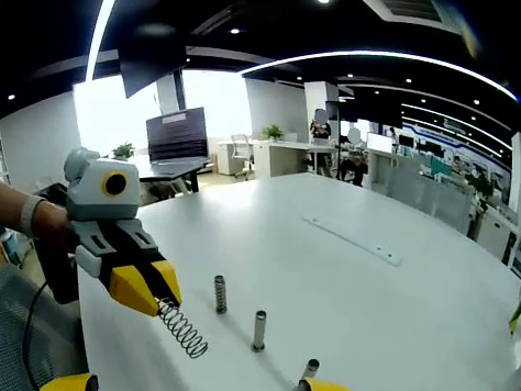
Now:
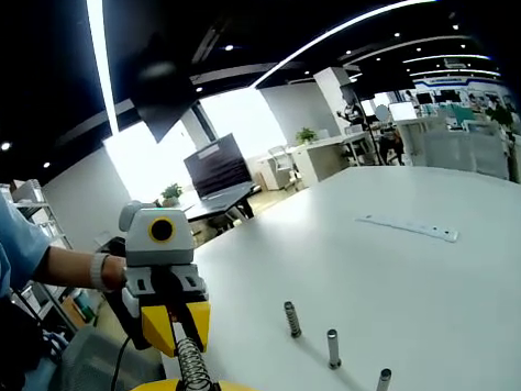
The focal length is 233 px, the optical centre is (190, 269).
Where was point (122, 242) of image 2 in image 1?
[63, 190]
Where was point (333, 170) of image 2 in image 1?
[289, 172]
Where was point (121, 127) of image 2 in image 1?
[96, 76]
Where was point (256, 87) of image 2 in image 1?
[243, 75]
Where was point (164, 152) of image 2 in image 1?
[129, 108]
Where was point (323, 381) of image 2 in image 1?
[245, 362]
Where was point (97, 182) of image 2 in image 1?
[54, 125]
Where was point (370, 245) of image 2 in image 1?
[311, 245]
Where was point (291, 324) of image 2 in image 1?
[218, 299]
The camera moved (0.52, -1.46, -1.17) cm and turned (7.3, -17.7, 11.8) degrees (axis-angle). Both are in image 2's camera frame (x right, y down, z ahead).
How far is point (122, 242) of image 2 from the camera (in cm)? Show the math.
In image 1: (63, 190)
Lens distortion: too large to triangulate
Depth ≈ 150.3 cm
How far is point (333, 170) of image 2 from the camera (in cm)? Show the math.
In image 1: (289, 172)
Lens distortion: too large to triangulate
Depth ≈ 306.2 cm
